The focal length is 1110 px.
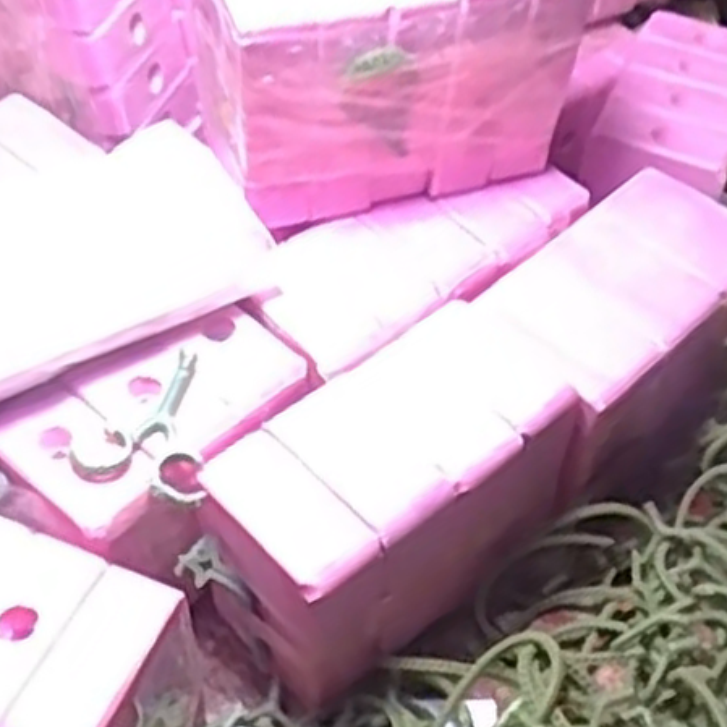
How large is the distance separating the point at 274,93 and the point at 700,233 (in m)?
0.133

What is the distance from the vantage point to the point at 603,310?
11.69 inches

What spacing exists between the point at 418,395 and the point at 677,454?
0.335 feet

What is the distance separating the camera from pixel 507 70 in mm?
289

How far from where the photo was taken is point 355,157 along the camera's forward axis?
0.296 meters

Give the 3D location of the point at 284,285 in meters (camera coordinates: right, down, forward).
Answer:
(-0.021, -0.021, 0.296)

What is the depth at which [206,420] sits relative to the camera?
0.878 feet

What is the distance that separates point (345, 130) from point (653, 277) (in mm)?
95

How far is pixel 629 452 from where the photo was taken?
312 mm

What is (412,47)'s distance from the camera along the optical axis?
0.272 m

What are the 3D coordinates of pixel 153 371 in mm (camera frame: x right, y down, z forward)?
(-52, 2, 277)

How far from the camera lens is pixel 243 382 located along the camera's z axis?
10.92 inches

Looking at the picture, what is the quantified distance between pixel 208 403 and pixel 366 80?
0.088 m

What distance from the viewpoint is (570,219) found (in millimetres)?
322

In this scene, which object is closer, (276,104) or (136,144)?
(276,104)

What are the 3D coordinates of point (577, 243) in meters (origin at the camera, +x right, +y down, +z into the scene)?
(0.061, -0.034, 0.316)

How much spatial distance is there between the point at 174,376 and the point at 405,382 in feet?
0.188

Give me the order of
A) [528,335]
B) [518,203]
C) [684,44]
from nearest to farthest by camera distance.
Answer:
1. [528,335]
2. [518,203]
3. [684,44]

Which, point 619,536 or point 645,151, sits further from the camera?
point 645,151

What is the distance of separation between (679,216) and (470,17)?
0.095m

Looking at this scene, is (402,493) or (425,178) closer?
(402,493)

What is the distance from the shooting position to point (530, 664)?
261mm

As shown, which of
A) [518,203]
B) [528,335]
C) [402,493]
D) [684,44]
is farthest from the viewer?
[684,44]
